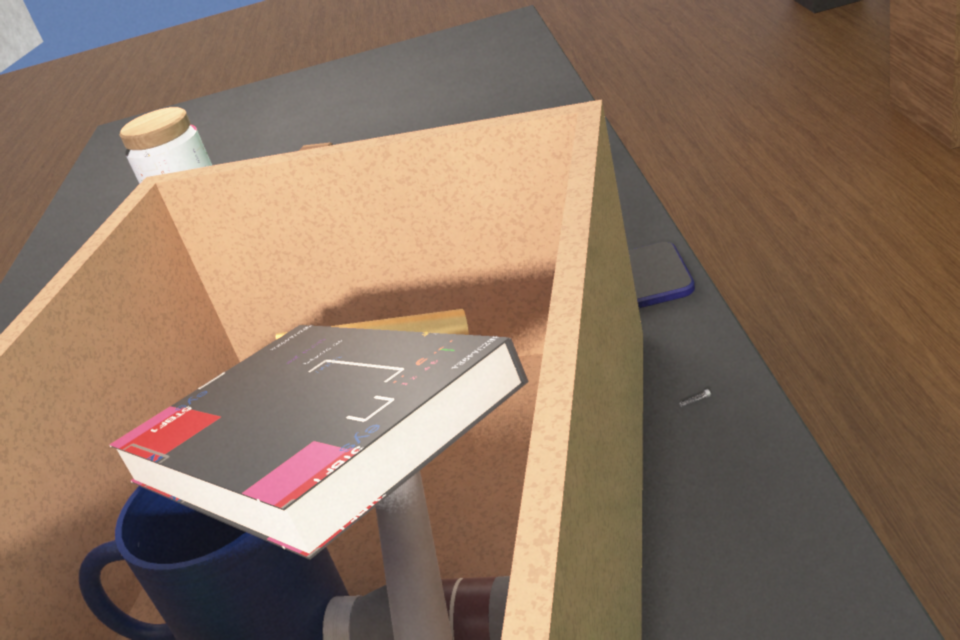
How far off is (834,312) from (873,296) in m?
0.079

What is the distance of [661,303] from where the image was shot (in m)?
0.666

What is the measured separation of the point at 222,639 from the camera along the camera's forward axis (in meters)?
0.430

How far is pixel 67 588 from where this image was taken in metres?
0.490

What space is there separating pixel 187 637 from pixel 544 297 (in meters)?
0.299

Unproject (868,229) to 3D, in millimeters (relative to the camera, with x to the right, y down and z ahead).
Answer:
(753, -176, 1843)

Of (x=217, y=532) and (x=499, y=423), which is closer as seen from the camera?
(x=217, y=532)

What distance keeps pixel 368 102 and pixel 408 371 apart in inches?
32.31

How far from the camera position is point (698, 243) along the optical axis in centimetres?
194.7

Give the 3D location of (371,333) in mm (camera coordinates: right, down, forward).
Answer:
(-52, 7, 457)

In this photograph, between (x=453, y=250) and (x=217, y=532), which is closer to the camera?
(x=217, y=532)

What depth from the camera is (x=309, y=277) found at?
63.5cm

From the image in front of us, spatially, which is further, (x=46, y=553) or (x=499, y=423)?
(x=499, y=423)

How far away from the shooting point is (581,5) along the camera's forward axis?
3.446 meters

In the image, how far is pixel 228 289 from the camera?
65.0 centimetres

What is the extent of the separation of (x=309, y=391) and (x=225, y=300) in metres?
0.264

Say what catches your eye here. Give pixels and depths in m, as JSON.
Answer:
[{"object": "mug", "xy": [212, 585], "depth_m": 0.411}]

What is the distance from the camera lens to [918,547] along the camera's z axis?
1225mm
